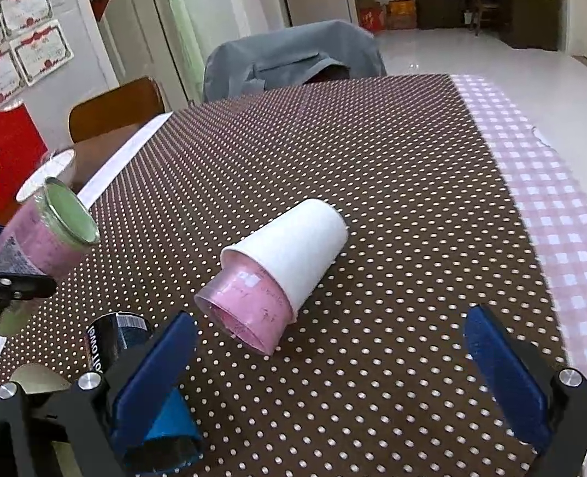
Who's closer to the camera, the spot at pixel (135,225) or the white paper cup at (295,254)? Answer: the white paper cup at (295,254)
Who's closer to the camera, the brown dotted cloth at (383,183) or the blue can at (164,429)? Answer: the blue can
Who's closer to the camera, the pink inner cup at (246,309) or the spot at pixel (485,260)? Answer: the pink inner cup at (246,309)
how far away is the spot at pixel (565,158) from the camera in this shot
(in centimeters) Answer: roughly 134.8cm
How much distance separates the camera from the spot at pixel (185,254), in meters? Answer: roughly 0.354m
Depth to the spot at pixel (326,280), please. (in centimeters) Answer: roughly 28.6cm
